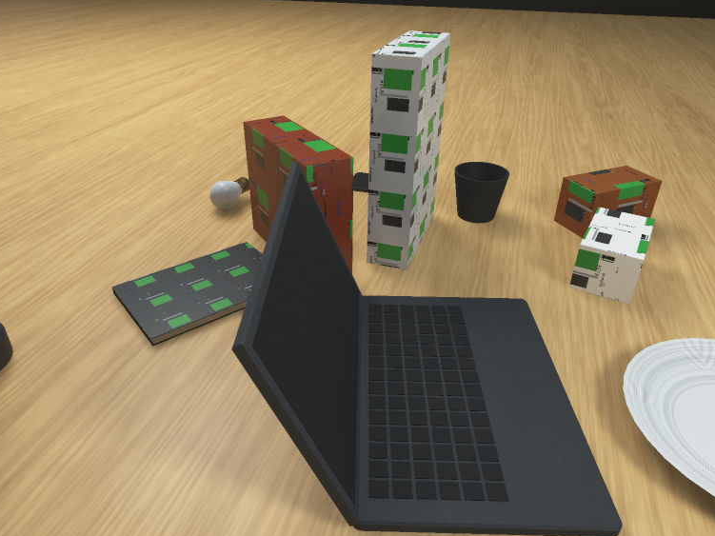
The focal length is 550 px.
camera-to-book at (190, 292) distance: 27 inches
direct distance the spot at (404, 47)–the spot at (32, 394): 22 inches
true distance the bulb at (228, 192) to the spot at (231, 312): 11 inches
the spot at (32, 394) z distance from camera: 21 inches
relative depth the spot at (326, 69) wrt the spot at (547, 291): 44 inches
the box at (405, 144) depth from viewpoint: 26 inches
